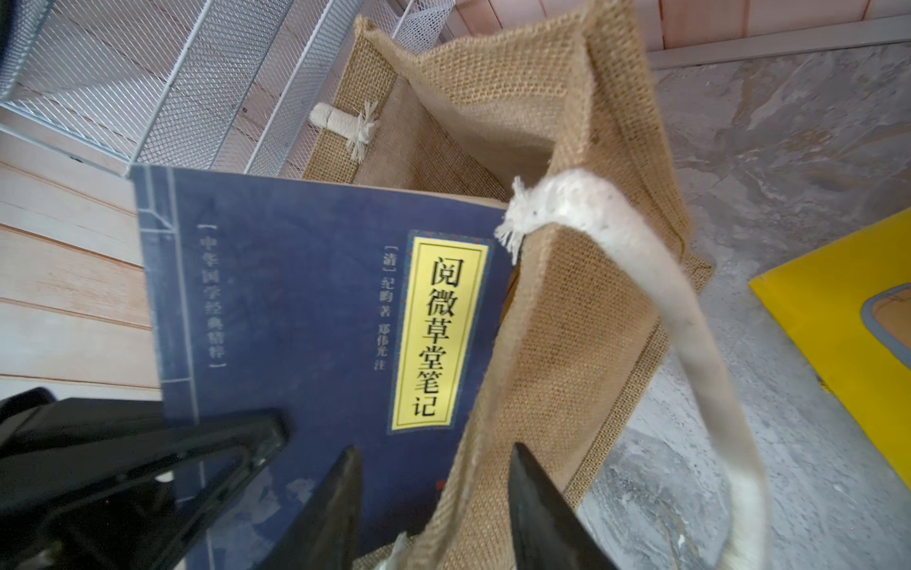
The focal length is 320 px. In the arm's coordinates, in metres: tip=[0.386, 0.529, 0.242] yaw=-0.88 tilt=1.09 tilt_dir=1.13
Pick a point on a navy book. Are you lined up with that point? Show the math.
Navy book: at (295, 296)
Spot straight below the gripper: (621, 459)
Offset right in the picture: about -0.037 m
Offset up in the picture: about 0.049 m
Picture right, in the arm's axes = (cos(yaw), sin(yaw)) = (cos(-0.88), sin(-0.88)) = (0.637, -0.771)
Picture up, in the arm's axes = (-sin(yaw), cos(yaw)) = (0.771, 0.637)
Move = offset right * picture right + offset up * picture up = -0.037 * (0.637, -0.771) + 0.049 * (0.771, 0.637) = (0.014, 0.060) m
Target = tip + move = (0.386, 0.529) + (0.014, 0.060) = (0.400, 0.589) m
Length of the move = sqrt(0.014^2 + 0.060^2) = 0.062 m
Lined up (within 0.02 m)? 0.062 >= 0.02, so no
